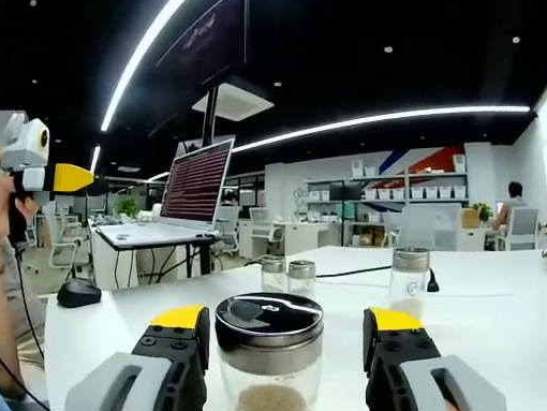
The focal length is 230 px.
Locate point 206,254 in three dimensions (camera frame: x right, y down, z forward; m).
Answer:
(-0.218, 0.158, 0.700)

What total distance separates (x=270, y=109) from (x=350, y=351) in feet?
12.45

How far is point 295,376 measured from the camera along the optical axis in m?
0.08

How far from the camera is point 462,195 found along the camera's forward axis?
10.877 feet

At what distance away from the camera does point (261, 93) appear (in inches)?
112.49

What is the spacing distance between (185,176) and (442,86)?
360.2cm

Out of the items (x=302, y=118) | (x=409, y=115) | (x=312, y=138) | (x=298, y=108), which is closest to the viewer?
(x=409, y=115)

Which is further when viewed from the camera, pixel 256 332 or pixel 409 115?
pixel 409 115

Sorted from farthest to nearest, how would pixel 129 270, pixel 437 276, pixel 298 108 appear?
1. pixel 298 108
2. pixel 129 270
3. pixel 437 276

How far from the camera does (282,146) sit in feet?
17.31

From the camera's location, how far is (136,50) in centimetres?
159.8

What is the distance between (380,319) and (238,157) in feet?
18.09

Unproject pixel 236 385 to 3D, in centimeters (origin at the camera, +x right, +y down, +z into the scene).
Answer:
(-1.9, 8.7, 8.3)

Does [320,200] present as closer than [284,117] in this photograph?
No

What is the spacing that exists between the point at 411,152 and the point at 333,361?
17.158 ft

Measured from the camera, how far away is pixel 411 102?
2965 mm

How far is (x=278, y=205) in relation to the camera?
5.42 metres

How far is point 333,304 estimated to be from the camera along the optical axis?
38.5cm

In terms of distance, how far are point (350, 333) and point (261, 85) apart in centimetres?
312.1

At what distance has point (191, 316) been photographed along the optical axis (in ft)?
0.29

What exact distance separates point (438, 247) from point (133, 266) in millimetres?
2231

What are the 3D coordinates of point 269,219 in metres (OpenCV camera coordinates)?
(-0.065, 0.238, 3.878)

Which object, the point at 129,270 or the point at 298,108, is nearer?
the point at 129,270
